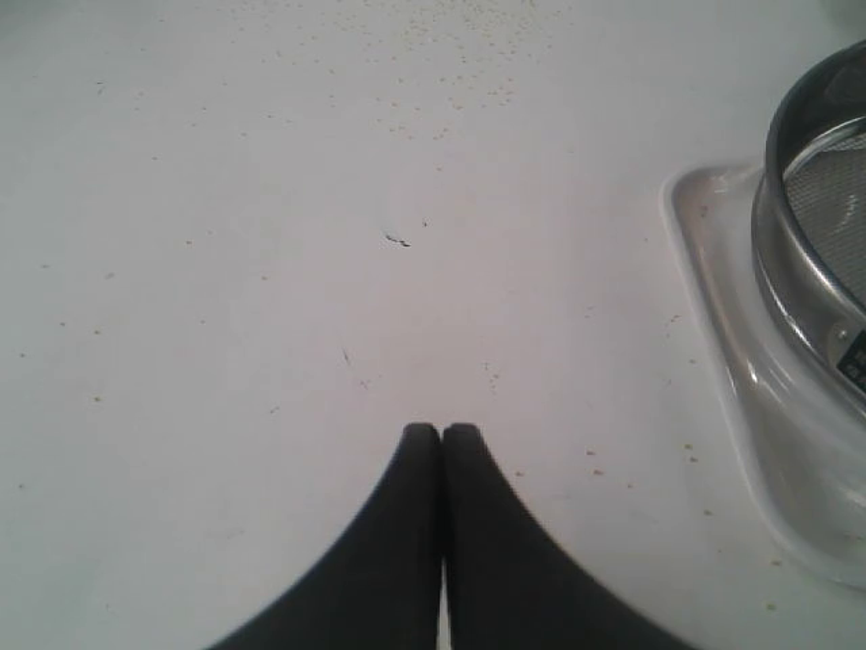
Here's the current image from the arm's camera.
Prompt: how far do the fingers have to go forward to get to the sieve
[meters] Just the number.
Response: 0.190

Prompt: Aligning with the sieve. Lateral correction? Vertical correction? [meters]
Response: 0.164 right, then 0.007 up

